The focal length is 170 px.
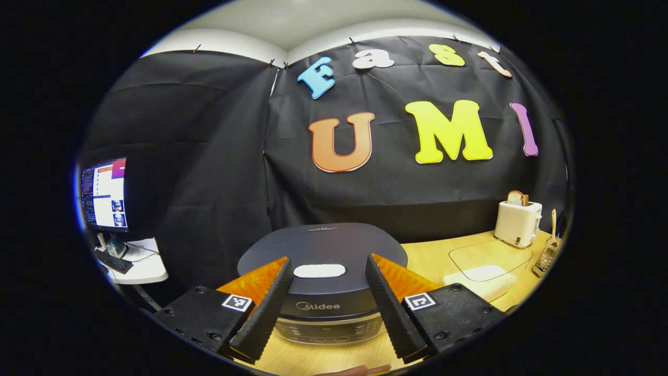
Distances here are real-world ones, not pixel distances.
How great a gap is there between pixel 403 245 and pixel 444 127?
528 mm

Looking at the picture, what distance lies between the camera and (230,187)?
67.8cm

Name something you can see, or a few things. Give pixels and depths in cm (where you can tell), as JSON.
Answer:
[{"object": "monitor", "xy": [104, 195]}, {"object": "rice cooker", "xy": [322, 271], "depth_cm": 14.4}]

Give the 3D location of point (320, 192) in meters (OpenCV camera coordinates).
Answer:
(-0.052, 0.014, 0.670)

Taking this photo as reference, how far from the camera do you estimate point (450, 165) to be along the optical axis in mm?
481

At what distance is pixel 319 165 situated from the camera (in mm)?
685

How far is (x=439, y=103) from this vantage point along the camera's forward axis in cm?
46.2

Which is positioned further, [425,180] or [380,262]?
[425,180]

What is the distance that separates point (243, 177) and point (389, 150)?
2.196ft

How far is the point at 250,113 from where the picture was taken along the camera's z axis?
0.754 metres

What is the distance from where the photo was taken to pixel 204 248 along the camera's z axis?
572mm

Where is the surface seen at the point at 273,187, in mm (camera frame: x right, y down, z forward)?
(-295, -12, 781)

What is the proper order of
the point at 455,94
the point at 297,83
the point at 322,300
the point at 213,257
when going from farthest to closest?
the point at 297,83, the point at 213,257, the point at 455,94, the point at 322,300

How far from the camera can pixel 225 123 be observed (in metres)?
0.659

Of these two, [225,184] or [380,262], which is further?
[225,184]

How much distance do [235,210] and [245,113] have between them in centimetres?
59.4

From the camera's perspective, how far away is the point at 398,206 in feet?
1.847

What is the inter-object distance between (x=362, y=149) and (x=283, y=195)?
44.1cm
